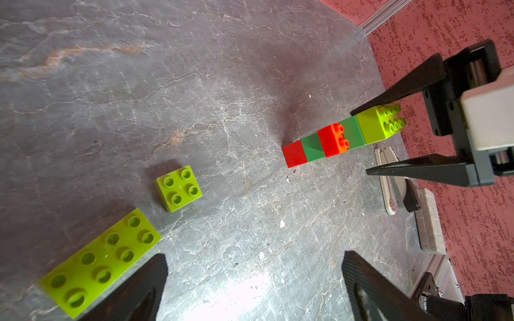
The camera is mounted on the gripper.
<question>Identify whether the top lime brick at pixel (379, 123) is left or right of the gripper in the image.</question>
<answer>Right.</answer>
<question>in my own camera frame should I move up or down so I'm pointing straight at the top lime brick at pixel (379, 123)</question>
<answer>Up.</answer>
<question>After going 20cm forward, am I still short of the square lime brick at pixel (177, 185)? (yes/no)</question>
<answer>No.</answer>
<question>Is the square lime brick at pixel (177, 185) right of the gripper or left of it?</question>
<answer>Left.</answer>
